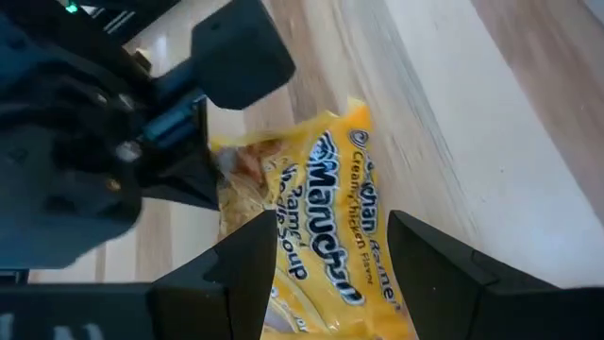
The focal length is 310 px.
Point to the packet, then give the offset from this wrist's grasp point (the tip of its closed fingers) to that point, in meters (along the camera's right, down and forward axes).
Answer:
(316, 235), offset (-0.005, 0.015, 0.050)

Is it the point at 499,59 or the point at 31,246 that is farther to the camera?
the point at 499,59

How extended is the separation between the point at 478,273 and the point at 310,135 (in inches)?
4.97

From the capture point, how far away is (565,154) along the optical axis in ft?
0.465

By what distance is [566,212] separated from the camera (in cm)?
13.6

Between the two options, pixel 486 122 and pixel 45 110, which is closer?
pixel 45 110

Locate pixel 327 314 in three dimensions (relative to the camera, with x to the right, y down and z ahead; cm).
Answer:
(1.1, 7.3, 15.5)

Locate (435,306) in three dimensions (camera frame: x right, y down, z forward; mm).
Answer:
(31, 33, 74)

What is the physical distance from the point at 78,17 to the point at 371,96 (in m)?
0.158

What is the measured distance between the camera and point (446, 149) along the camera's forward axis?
0.551ft

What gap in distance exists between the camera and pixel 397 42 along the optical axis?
0.660 feet

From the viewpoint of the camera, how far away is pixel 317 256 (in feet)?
0.517

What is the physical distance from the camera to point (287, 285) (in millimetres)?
162

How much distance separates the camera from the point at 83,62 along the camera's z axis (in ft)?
0.398

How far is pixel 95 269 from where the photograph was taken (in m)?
0.289

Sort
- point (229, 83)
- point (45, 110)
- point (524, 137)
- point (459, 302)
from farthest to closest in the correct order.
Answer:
point (524, 137) > point (229, 83) > point (45, 110) > point (459, 302)

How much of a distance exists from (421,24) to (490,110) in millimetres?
75
